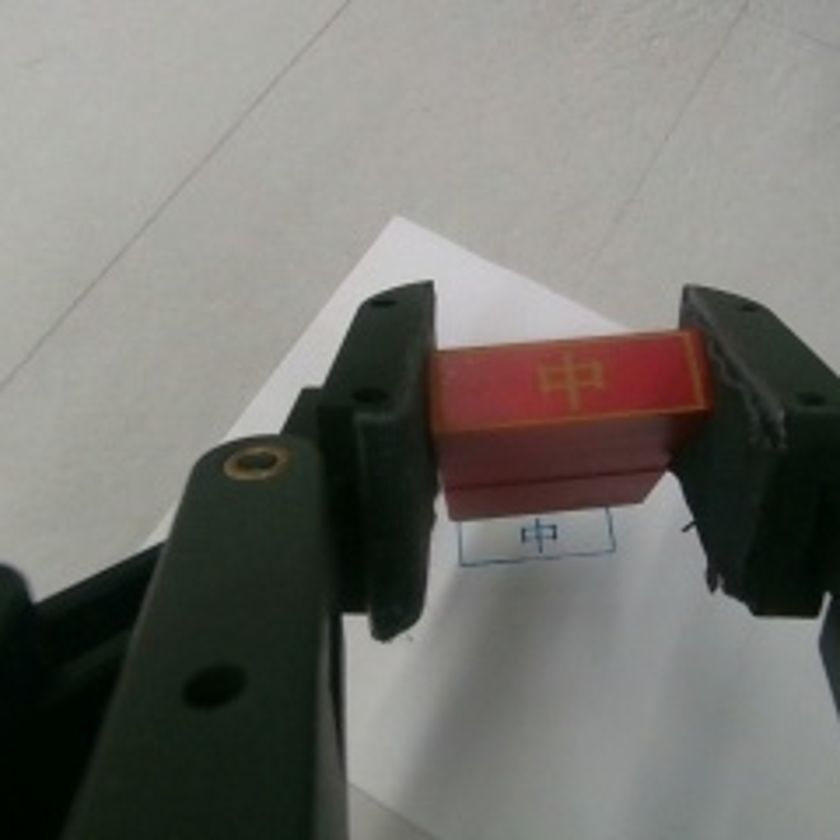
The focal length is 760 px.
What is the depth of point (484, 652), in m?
0.14
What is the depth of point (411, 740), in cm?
13.1
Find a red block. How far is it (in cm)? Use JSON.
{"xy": [568, 418], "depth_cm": 9.6}
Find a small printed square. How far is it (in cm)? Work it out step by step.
Position in the image: (537, 533)
Endpoints: (461, 544), (611, 531)
Size in pixels = sqrt((611 - 461)**2 + (544 - 531)**2) = 151 px
Physical size ~ 2.9 cm
Depth = focal length * physical size / size in pixels = 760 * 2.9 / 151 = 14.6 cm
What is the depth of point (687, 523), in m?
0.15
